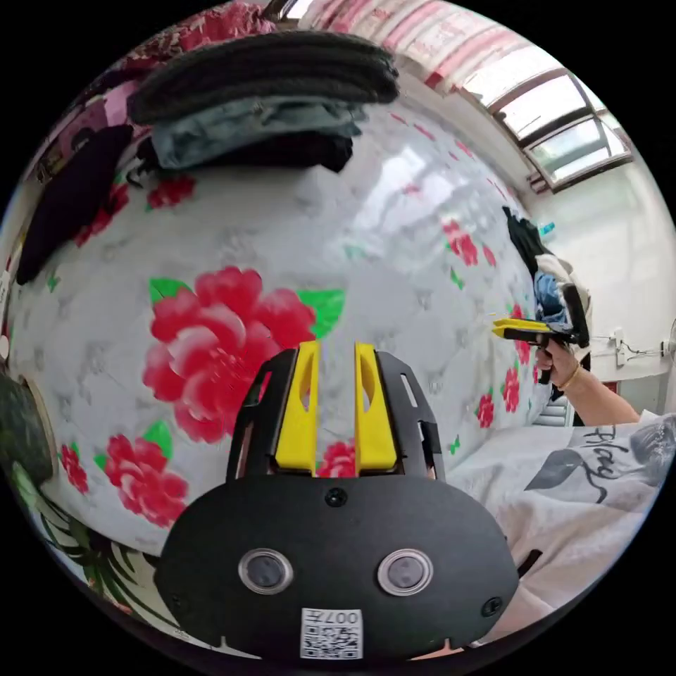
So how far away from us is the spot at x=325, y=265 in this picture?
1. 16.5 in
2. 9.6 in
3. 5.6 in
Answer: 2.
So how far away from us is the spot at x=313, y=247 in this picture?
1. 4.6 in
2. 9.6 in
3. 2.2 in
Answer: 2.
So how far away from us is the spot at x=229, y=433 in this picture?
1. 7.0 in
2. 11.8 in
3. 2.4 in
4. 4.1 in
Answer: 1.
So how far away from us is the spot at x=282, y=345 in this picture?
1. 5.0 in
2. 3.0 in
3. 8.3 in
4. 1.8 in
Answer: 3.
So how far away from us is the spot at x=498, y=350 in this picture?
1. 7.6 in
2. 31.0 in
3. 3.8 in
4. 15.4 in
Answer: 4.
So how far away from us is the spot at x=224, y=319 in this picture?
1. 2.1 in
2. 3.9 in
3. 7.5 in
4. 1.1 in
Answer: 3.
